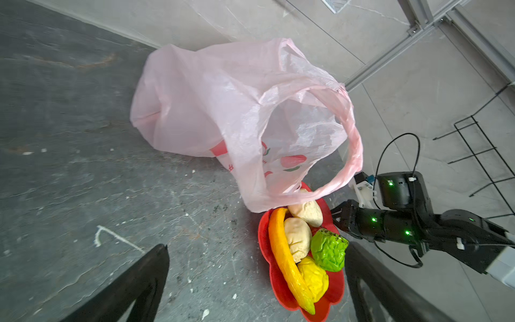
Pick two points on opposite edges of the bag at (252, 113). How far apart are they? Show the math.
Actual size ~ 30.1 cm
Edge pixels: (156, 50), (351, 177)
Size in pixels = sqrt((351 - 156)**2 + (177 - 50)**2) = 233 px
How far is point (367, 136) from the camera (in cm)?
73.4
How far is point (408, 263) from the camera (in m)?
0.614
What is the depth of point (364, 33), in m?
0.581
